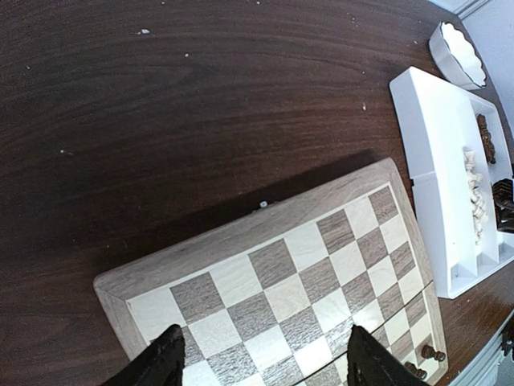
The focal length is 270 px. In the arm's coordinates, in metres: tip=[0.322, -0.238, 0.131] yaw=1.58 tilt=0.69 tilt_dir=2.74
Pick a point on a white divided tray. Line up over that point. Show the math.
White divided tray: pixel (436, 112)
Going straight down, the gripper lands at: (224, 300)
Error right in the picture ≈ 0.286 m
Error up in the picture ≈ 0.220 m
Picture right, in the arm's axes = (cos(yaw), sin(yaw)) = (cos(1.58), sin(1.58)) = (-0.009, 1.000)
Picture up, in the arm's axes = (-sin(yaw), cos(yaw)) = (-1.000, -0.009)
Move = error right × picture right + error up × picture up = 0.286 × (-0.009, 1.000) + 0.220 × (-1.000, -0.009) = (-0.223, 0.284) m
New position = tip + move = (0.322, -0.238) + (-0.223, 0.284) = (0.099, 0.046) m
Distance to move = √((-0.223)² + 0.284²) = 0.361 m
Lined up already (within 0.02 m)? 0.361 ≥ 0.02, so no
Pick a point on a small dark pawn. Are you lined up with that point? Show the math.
Small dark pawn: pixel (429, 353)
Going straight down, the gripper lands at: (224, 300)
Error right in the picture ≈ 0.219 m
Error up in the picture ≈ -0.084 m
Picture right, in the arm's axes = (cos(yaw), sin(yaw)) = (cos(1.58), sin(1.58)) = (-0.009, 1.000)
Picture up, in the arm's axes = (-sin(yaw), cos(yaw)) = (-1.000, -0.009)
Move = error right × picture right + error up × picture up = 0.219 × (-0.009, 1.000) + (-0.084) × (-1.000, -0.009) = (0.082, 0.220) m
New position = tip + move = (0.322, -0.238) + (0.082, 0.220) = (0.404, -0.018) m
Distance to move = √(0.082² + 0.220²) = 0.235 m
Lined up (within 0.02 m)? 0.235 ≥ 0.02, so no
